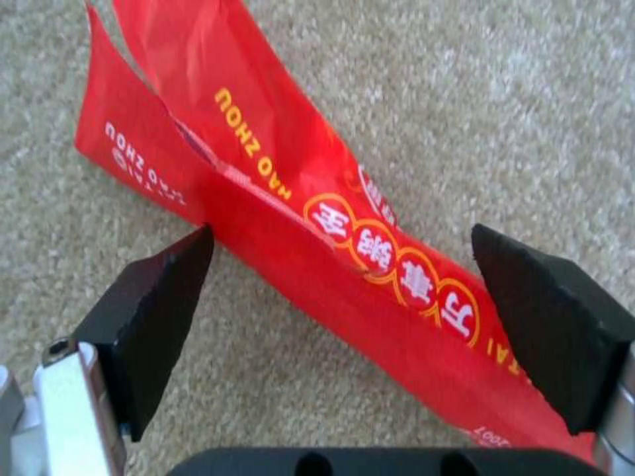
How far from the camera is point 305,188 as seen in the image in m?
0.131

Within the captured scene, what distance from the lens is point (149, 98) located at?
11.9 cm

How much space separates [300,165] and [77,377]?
9.1 centimetres

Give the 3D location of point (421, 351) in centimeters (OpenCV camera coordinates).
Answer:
(4.1, 3.4, 12.6)

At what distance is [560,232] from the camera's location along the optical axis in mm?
148

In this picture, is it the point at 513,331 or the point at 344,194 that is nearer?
the point at 513,331

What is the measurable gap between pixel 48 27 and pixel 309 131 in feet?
0.396

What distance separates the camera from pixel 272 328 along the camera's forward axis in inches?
5.36

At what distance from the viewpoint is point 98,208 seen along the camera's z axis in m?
0.134

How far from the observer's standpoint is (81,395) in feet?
0.199

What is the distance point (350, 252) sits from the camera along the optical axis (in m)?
0.122

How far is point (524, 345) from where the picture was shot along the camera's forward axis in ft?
0.314

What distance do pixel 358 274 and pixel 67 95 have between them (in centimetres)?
13.7

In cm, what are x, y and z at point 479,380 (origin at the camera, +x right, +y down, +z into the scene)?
(6.1, 4.1, 12.1)

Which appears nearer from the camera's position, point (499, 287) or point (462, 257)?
point (499, 287)

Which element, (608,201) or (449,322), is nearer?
(449,322)

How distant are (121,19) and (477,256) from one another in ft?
0.533

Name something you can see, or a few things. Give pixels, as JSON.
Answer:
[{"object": "red wrapper", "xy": [317, 232]}]
